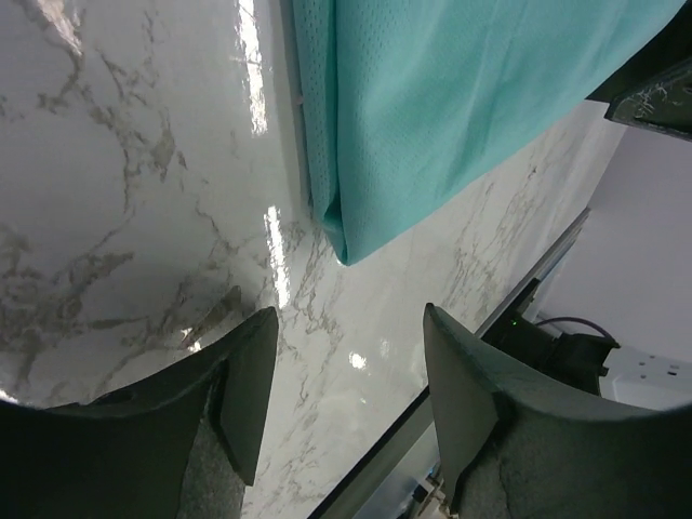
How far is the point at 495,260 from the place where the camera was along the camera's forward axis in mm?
389

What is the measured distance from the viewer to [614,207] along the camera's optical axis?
705mm

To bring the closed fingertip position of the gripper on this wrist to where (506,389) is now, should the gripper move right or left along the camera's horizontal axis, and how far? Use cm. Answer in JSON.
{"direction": "right", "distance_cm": 3.0}

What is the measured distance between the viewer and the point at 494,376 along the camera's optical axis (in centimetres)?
8.5

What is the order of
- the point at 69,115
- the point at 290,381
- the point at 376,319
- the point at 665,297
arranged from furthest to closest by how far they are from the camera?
the point at 665,297 > the point at 376,319 > the point at 290,381 > the point at 69,115

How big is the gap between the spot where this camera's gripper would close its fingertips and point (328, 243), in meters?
0.030

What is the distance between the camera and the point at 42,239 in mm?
84

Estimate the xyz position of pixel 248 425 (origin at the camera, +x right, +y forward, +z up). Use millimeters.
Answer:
(-27, 108, -42)

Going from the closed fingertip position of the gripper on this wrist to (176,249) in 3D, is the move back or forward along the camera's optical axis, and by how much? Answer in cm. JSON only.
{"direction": "back", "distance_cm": 3.9}

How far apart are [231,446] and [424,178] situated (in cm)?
10.2

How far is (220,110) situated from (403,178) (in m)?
0.063

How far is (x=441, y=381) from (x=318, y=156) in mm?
73

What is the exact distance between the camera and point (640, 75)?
254 mm

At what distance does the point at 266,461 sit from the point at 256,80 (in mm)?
198

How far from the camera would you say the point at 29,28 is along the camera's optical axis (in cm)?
6.6

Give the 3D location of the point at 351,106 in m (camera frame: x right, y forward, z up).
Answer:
(0.000, 0.112, 0.041)

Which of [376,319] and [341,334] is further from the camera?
[376,319]

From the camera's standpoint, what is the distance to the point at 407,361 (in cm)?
33.6

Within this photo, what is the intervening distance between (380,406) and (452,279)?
0.121 m

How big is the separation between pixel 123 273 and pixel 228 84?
5.1cm

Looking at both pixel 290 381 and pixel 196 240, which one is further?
pixel 290 381

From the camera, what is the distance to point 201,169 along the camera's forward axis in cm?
10.3

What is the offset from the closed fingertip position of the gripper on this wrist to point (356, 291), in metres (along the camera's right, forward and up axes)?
(0.004, 0.054, 0.004)

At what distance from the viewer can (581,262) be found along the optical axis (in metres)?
0.801

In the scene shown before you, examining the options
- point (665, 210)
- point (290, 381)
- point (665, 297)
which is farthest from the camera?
point (665, 297)

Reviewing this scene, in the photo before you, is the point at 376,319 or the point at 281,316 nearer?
the point at 281,316

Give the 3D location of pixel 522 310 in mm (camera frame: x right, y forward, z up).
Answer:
(262, 649, -76)
